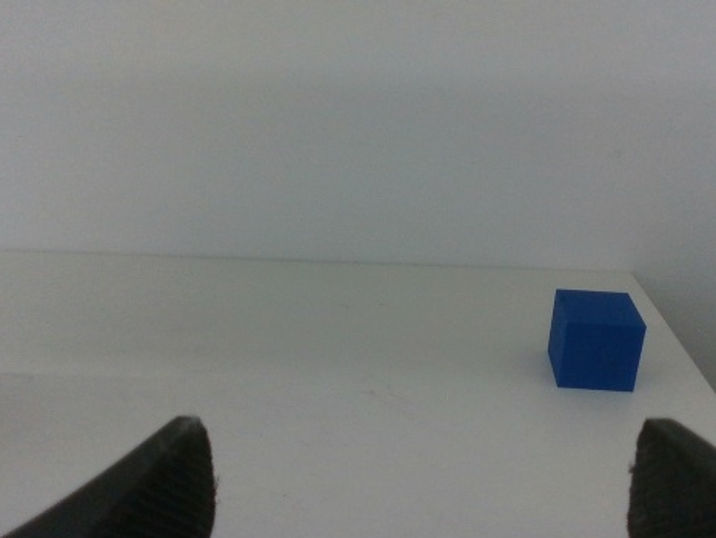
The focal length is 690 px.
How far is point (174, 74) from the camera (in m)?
0.624
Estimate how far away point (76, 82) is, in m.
0.627
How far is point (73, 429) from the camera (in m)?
0.422
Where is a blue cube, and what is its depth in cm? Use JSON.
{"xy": [596, 322], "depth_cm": 46.3}
